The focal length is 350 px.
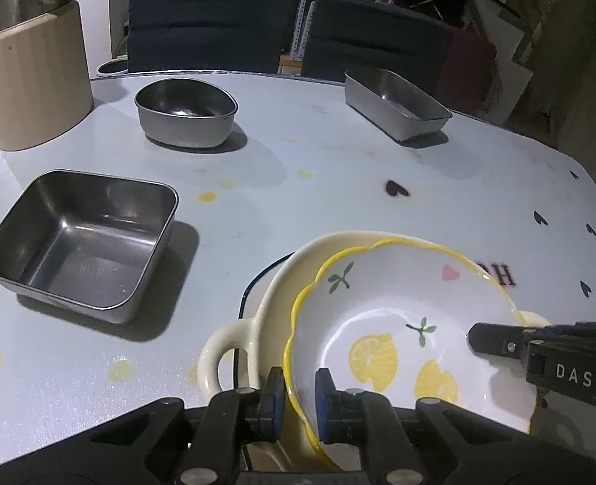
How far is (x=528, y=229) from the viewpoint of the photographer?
0.376 metres

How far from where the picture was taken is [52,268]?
22.9 centimetres

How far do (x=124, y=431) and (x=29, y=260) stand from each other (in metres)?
0.233

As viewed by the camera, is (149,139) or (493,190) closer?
(149,139)

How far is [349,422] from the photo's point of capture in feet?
0.301

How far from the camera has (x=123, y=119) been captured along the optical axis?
37.0 centimetres

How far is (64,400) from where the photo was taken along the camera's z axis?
0.560ft

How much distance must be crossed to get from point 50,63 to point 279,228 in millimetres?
320

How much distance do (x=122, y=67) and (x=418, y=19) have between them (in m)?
1.572

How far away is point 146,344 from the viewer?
0.683ft

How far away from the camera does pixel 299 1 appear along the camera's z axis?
69.2cm

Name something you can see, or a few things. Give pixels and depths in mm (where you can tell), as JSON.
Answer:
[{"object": "counter", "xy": [303, 173], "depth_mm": 345}, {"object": "cream dish", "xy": [273, 300]}]

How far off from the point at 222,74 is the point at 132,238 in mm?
330

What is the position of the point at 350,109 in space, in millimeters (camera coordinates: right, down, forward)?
(71, -188, 462)

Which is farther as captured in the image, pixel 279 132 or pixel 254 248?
pixel 279 132

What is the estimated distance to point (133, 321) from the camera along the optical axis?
0.713 ft

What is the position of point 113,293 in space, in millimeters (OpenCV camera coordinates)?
(-132, 32, 225)

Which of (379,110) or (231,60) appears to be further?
(231,60)
